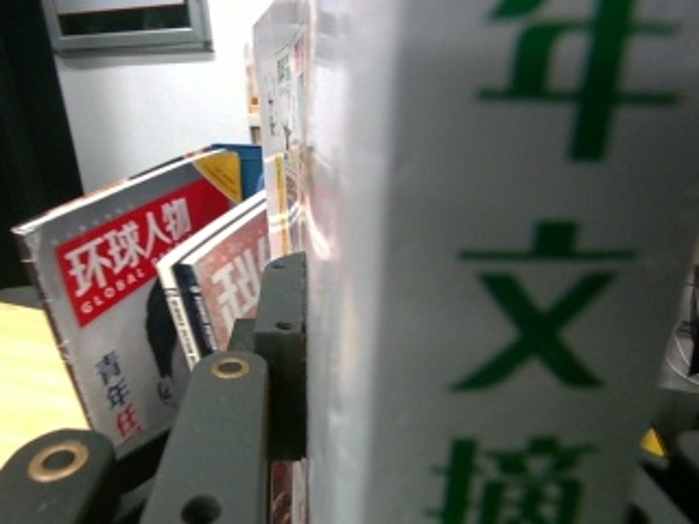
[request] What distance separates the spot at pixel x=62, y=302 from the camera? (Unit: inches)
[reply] Approximately 9.4in
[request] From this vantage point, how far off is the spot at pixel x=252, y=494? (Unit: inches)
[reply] Approximately 2.2in
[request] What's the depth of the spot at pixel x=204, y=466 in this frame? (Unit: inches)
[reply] Approximately 2.4in
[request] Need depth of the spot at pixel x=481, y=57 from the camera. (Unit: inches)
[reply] Approximately 1.5in
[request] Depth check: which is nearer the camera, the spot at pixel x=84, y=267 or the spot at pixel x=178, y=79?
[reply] The spot at pixel x=84, y=267
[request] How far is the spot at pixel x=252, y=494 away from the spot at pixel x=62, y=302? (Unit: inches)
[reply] Approximately 9.1in
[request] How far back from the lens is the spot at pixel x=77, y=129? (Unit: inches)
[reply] Approximately 66.2in
